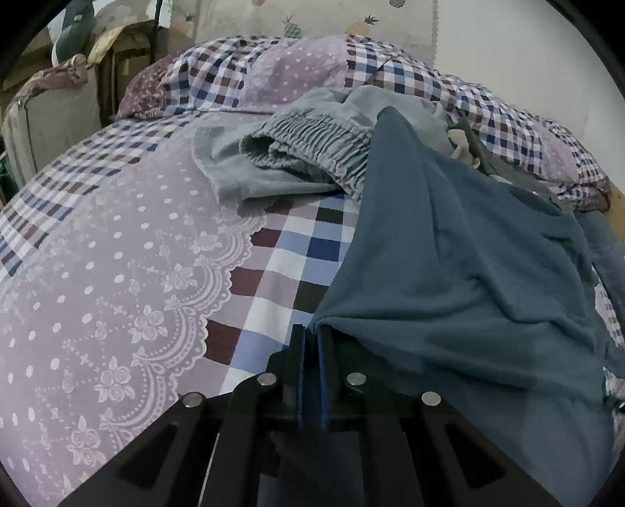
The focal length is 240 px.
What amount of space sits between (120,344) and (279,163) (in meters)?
0.22

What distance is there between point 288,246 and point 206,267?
0.06 metres

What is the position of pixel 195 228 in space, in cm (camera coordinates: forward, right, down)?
(18.6, -9.5, -3.6)

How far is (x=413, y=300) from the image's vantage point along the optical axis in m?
0.12

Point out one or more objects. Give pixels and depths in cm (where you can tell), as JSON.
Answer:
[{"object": "grey shorts", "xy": [297, 152], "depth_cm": 20.9}, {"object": "teal garment", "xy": [469, 242]}, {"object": "bed", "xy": [117, 254], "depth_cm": 15.4}]

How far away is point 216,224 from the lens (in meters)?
0.19

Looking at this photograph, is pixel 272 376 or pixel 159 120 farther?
pixel 159 120

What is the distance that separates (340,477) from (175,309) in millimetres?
130

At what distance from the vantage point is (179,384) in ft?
0.32

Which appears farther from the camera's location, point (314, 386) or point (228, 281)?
point (228, 281)

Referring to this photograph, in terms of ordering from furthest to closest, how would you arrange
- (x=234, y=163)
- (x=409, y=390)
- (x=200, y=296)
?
(x=234, y=163) > (x=200, y=296) > (x=409, y=390)

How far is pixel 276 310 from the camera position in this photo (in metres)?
0.14

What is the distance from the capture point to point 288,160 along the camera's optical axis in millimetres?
229

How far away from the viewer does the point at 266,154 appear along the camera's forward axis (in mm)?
248

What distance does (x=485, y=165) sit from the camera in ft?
1.12

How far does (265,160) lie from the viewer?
0.24 meters

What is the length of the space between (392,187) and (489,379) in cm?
14.4

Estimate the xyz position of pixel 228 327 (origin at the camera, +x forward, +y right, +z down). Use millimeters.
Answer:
(130, -45, 32)
